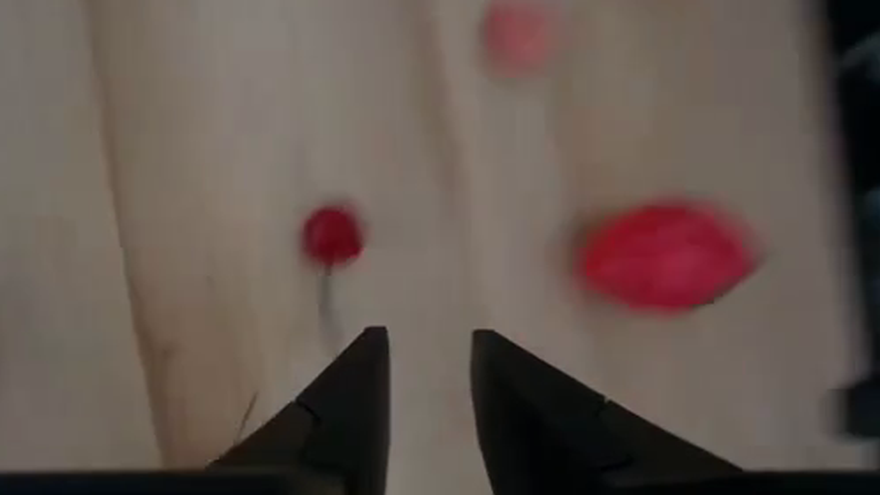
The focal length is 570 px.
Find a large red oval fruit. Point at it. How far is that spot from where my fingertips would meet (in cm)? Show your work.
Where the fingertips would meet: pixel (431, 360), depth ~ 11.0 cm
Large red oval fruit: pixel (667, 257), depth ~ 22.0 cm
Forward = object depth - fingertip depth = 22.0 - 11.0 = 11.0 cm
Right of the fingertips ~ 10.1 cm
Down from the fingertips ~ -2.0 cm
Total distance = sqrt(forward**2 + right**2 + down**2) = sqrt(11.0**2 + 10.1**2 + (-2.0)**2) = 15.1 cm
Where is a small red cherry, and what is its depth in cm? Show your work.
Position in the image: (333, 230)
Edge pixels: (333, 205), (333, 266)
Size in the image = 266 - 205 = 61 px
True size ~ 2.3 cm
Depth = focal length * true size / size in the image = 570 * 2.3 / 61 = 21.5 cm
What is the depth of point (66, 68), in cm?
21.2
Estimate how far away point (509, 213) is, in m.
0.249
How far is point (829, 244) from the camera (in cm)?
28.7
